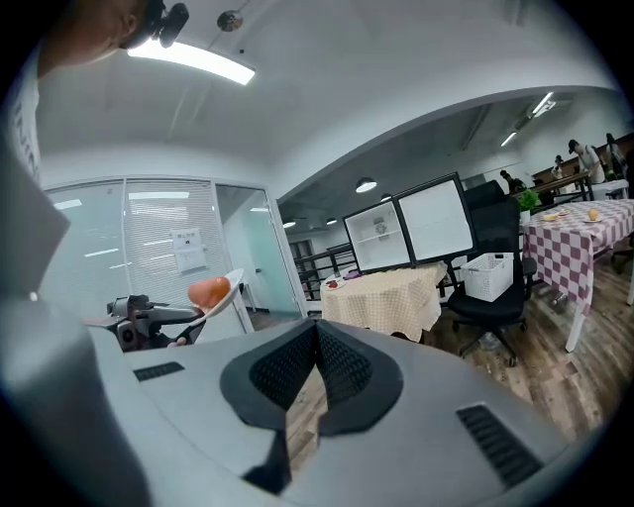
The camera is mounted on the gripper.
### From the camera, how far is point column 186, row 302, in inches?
45.7 inches

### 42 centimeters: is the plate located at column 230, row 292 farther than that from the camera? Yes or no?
no

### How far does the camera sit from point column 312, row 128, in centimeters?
179.3 centimeters

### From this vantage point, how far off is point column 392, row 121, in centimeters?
120.7 centimeters

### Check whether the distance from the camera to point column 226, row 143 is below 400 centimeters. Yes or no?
yes

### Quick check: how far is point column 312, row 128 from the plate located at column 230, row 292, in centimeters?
242.8 centimeters

